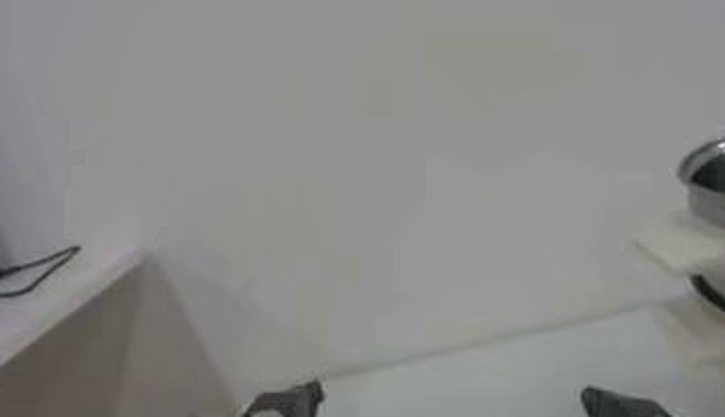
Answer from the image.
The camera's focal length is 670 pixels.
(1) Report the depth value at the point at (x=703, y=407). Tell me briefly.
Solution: The point at (x=703, y=407) has a depth from the camera of 52.4 centimeters.
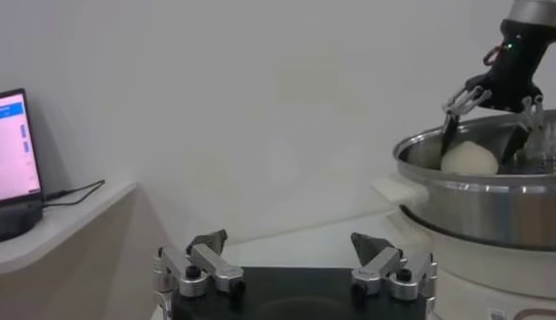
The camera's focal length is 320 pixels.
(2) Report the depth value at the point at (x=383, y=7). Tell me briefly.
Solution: The point at (x=383, y=7) has a depth from the camera of 65.6 centimeters.
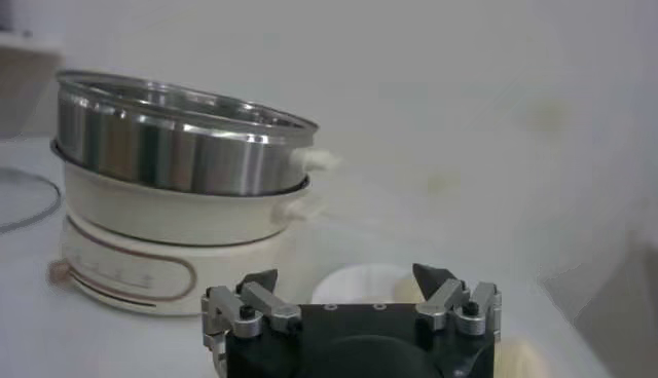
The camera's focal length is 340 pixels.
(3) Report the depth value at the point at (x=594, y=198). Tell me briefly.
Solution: The point at (x=594, y=198) has a depth from the camera of 61.9 centimeters.
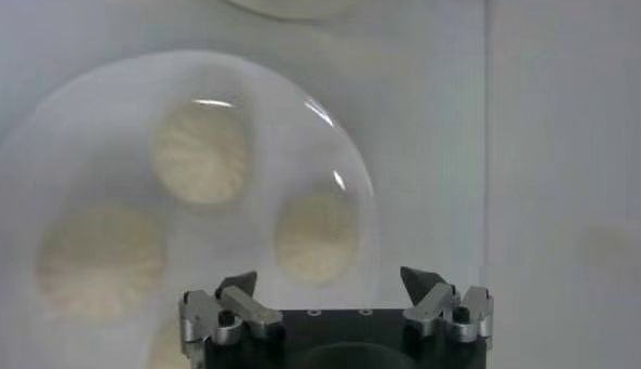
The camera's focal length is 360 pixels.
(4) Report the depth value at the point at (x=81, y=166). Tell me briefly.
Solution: The point at (x=81, y=166) has a depth from the camera of 25.1 centimeters.
